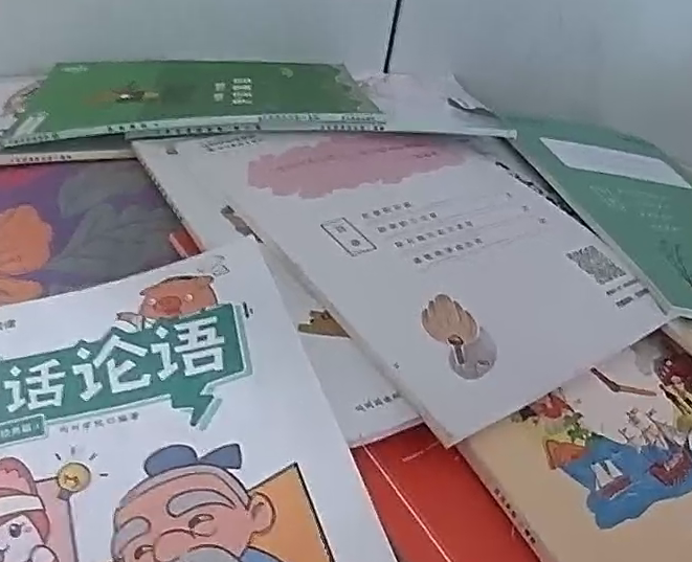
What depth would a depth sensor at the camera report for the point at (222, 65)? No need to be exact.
The point at (222, 65) has a depth from the camera of 472 mm.
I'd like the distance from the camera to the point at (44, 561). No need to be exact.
The distance between the lens and the point at (44, 561) is 160 mm.
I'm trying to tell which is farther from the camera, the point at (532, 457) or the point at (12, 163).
As for the point at (532, 457) and the point at (12, 163), the farther away is the point at (12, 163).
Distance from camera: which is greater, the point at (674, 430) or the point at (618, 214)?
Between the point at (674, 430) and the point at (618, 214), the greater distance from the camera belongs to the point at (618, 214).
